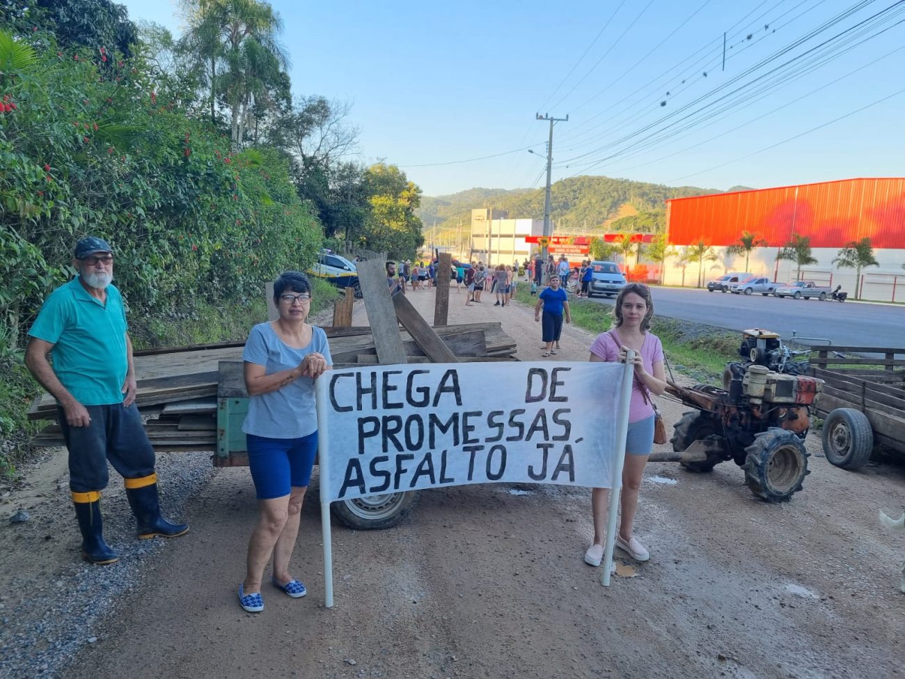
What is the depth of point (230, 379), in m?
4.520
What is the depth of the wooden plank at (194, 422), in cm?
468.0
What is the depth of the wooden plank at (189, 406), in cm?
458.2
